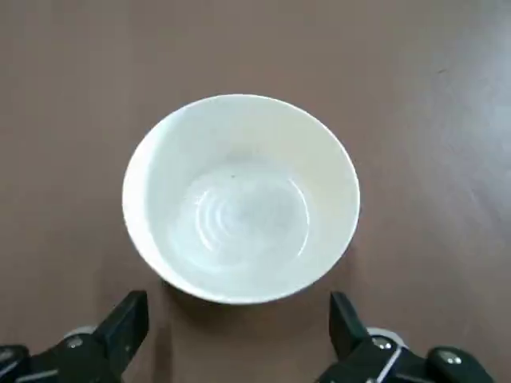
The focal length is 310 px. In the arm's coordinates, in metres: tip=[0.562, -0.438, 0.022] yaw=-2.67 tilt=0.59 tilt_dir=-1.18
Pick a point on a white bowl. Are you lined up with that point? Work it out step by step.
White bowl: pixel (239, 195)
Going straight down, the gripper lands at: (240, 296)
Offset right in the image ≈ -0.003 m
Offset up in the image ≈ 0.065 m
Image right, in the arm's axes = (cos(yaw), sin(yaw)) = (cos(-2.67), sin(-2.67)) = (-0.891, -0.454)
Image up, in the arm's axes = (-sin(yaw), cos(yaw)) = (0.454, -0.891)
Move = offset right · image right + offset up · image up = -0.003 · (-0.891, -0.454) + 0.065 · (0.454, -0.891) = (0.032, -0.057) m
New position = tip + move = (0.562, -0.438) + (0.032, -0.057) = (0.594, -0.495) m
Distance to move = √(0.032² + (-0.057)²) = 0.065 m
Lined up (within 0.02 m)? 0.065 ≥ 0.02, so no
